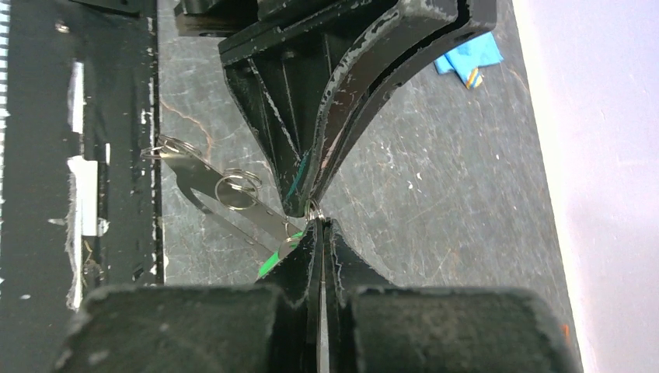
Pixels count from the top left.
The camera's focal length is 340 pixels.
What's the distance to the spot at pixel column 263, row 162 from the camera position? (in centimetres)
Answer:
39.2 centimetres
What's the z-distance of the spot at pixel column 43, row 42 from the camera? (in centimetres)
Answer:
30.6 centimetres
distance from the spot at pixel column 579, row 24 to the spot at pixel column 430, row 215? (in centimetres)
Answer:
51.3 centimetres
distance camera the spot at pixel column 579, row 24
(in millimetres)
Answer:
648 millimetres
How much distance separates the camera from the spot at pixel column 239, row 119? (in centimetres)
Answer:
38.7 centimetres
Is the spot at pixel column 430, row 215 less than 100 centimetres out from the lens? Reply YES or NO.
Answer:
YES
